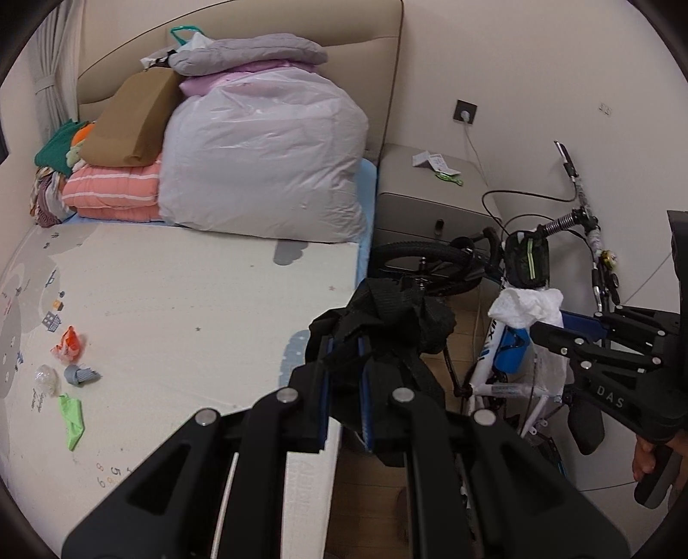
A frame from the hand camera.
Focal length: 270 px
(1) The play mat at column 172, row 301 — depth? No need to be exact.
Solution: approximately 0.47m
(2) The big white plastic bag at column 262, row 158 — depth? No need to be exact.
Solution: approximately 0.44m
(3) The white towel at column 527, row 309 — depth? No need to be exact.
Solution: approximately 0.16m
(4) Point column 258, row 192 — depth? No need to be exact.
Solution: approximately 0.48m
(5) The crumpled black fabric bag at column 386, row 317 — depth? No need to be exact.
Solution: approximately 0.14m
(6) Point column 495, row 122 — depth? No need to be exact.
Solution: approximately 0.80m
